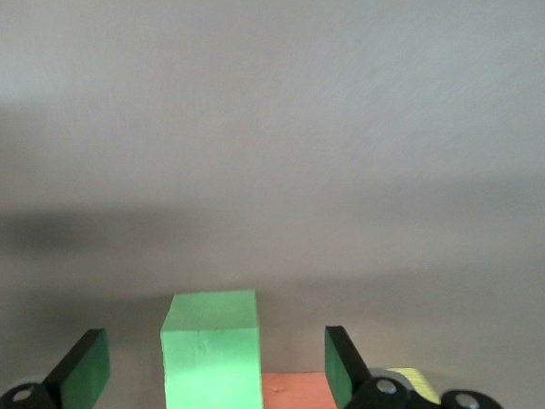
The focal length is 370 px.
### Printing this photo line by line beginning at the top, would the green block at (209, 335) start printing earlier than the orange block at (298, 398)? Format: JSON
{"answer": "yes"}

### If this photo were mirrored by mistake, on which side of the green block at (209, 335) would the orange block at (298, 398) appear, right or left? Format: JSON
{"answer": "left"}

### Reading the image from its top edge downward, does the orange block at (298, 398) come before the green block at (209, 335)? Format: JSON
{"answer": "no"}

